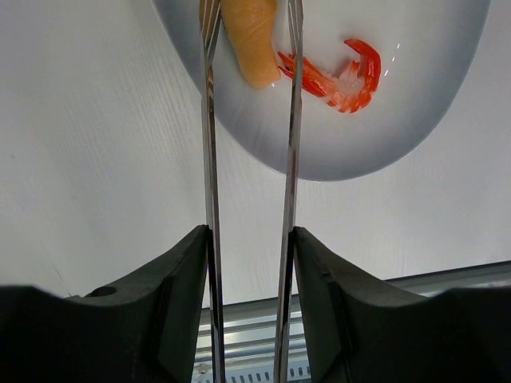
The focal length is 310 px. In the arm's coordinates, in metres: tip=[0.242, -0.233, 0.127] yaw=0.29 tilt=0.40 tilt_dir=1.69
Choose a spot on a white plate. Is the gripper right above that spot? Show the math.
White plate: pixel (425, 40)
Where the gripper would land: (244, 152)
Offset right in the picture: about 0.121 m
Offset up in the picture: about 0.084 m
Picture right, in the arm's axes = (cos(yaw), sin(yaw)) = (cos(0.29), sin(0.29)) = (0.958, 0.286)
Picture up, in the arm's axes = (-sin(yaw), cos(yaw)) = (-0.286, 0.958)
Move = offset right * picture right + offset up * picture up = 0.121 * (0.958, 0.286) + 0.084 * (-0.286, 0.958) = (0.092, 0.115) m
Target = tip + move = (0.242, -0.233) + (0.092, 0.115) = (0.334, -0.118) m
Length of the move = sqrt(0.092^2 + 0.115^2) = 0.147 m
Lined up (within 0.02 m)? 0.147 >= 0.02, so no
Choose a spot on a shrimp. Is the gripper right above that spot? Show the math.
Shrimp: pixel (348, 91)
Where the gripper would land: (244, 152)
Offset right in the picture: about 0.072 m
Offset up in the picture: about 0.050 m
Picture right, in the arm's axes = (cos(yaw), sin(yaw)) = (cos(0.29), sin(0.29)) = (0.958, 0.286)
Picture up, in the arm's axes = (-sin(yaw), cos(yaw)) = (-0.286, 0.958)
Move = offset right * picture right + offset up * picture up = 0.072 * (0.958, 0.286) + 0.050 * (-0.286, 0.958) = (0.055, 0.068) m
Target = tip + move = (0.242, -0.233) + (0.055, 0.068) = (0.297, -0.165) m
Length of the move = sqrt(0.055^2 + 0.068^2) = 0.087 m
Lined up (within 0.02 m)? 0.087 >= 0.02, so no
